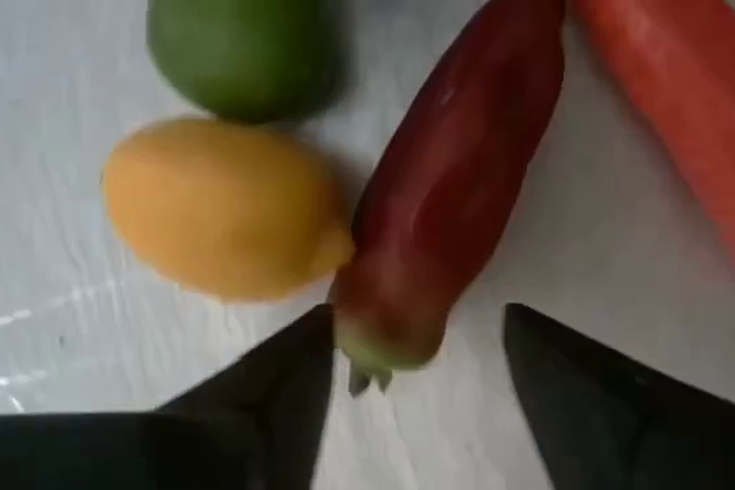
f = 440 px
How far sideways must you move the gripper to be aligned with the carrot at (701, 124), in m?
Right 0.078 m.
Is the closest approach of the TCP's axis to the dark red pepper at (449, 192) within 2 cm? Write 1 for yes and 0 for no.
0
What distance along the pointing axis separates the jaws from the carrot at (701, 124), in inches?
1.1 in.
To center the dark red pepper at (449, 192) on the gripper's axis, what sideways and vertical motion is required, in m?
Right 0.008 m, up 0.030 m.
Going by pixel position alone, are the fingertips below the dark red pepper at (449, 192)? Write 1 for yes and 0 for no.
1.
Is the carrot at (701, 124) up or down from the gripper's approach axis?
Up.
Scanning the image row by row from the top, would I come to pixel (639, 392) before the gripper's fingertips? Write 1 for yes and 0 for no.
0.
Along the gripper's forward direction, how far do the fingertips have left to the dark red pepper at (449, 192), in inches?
0.6 in.
